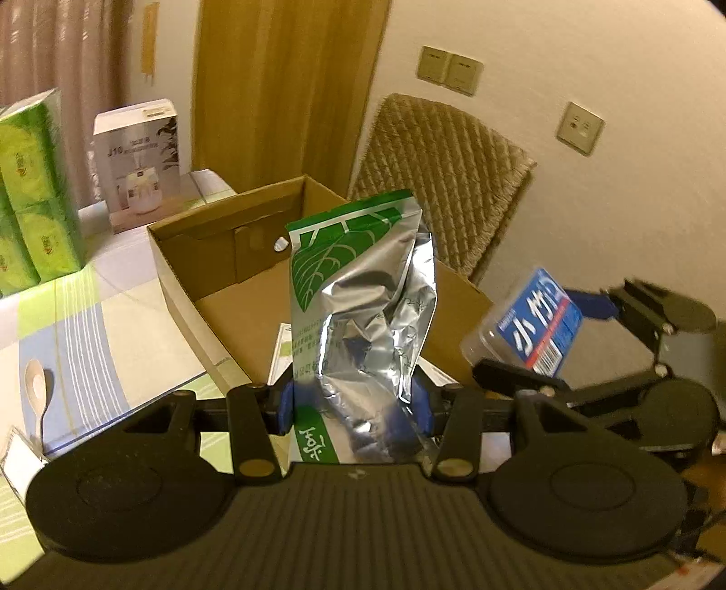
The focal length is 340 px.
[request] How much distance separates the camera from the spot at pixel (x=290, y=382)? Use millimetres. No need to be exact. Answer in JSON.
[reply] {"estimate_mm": 120}
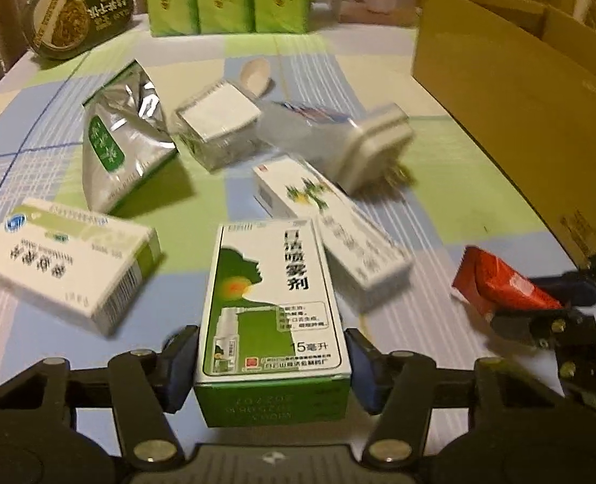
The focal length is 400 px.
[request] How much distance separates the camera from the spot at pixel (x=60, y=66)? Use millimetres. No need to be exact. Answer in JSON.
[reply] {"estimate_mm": 477}
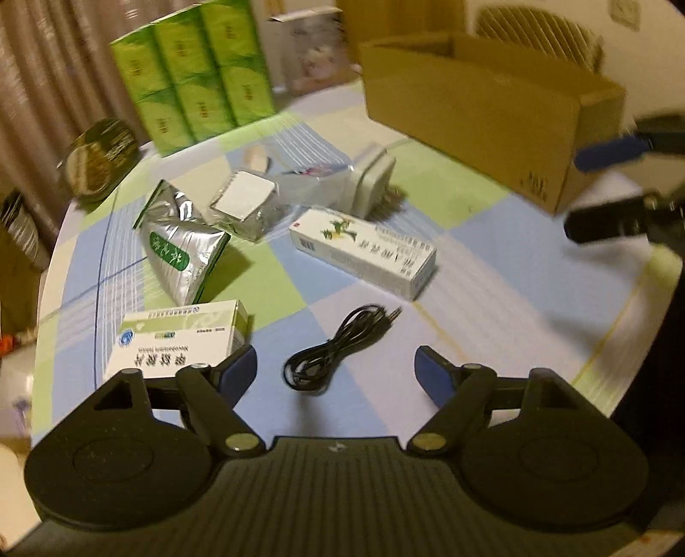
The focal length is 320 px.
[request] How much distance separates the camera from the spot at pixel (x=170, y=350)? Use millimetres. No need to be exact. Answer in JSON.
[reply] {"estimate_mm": 213}
